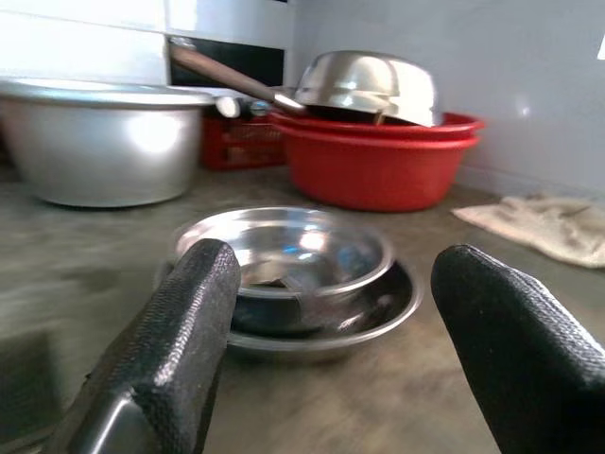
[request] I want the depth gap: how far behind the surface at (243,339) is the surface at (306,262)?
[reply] 10.5 centimetres
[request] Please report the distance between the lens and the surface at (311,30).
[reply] 85.5 centimetres
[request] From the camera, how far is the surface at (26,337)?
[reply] 22.4 centimetres
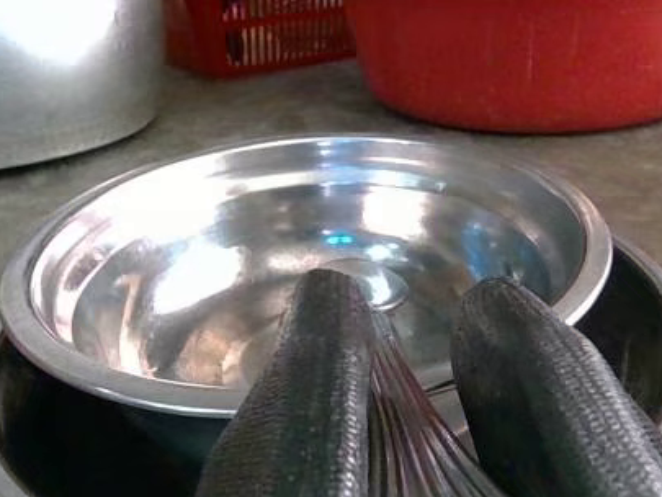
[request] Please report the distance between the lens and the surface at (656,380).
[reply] 13.3 centimetres
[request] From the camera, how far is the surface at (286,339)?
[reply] 8.0 centimetres
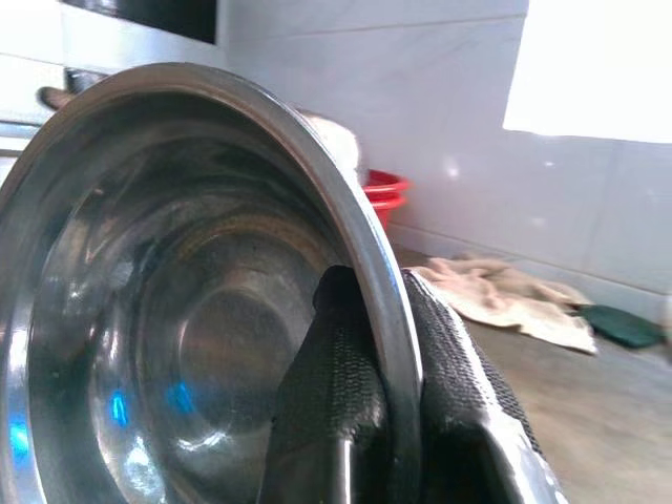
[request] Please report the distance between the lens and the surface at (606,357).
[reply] 38.5 centimetres
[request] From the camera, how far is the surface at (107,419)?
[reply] 14.1 centimetres
